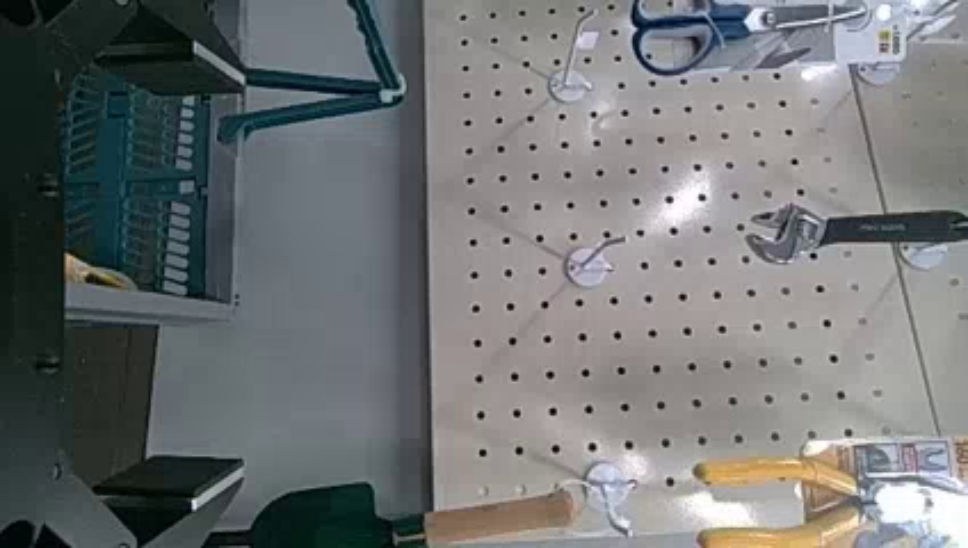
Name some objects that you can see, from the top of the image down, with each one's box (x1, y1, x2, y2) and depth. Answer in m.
1. beige pegboard: [425, 0, 934, 532], 0.416 m
2. white hook: [548, 9, 598, 103], 0.457 m
3. beige pegboard: [858, 30, 968, 434], 0.439 m
4. teal plastic basket: [62, 68, 210, 297], 0.324 m
5. white hook: [564, 235, 628, 288], 0.419 m

